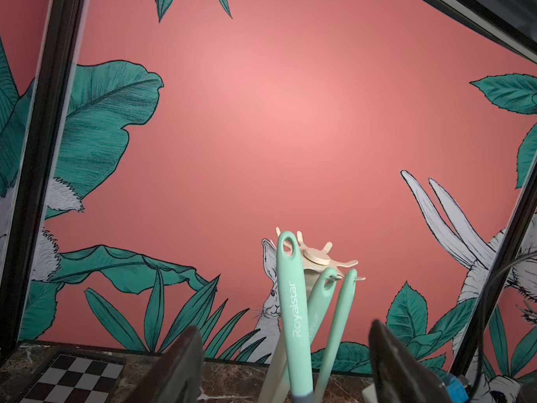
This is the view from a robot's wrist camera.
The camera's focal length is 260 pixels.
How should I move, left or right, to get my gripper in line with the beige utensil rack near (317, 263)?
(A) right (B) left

(A)

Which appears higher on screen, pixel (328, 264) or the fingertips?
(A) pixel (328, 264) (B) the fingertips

(A)

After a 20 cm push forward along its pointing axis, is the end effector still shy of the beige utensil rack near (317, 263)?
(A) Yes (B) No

(B)

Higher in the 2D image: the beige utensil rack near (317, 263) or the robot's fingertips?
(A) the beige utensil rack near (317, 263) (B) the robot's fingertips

(A)

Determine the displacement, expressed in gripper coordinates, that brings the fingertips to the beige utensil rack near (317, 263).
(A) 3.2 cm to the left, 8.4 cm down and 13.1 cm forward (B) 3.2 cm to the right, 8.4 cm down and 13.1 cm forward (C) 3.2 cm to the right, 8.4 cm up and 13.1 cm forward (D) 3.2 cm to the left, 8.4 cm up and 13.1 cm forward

(B)

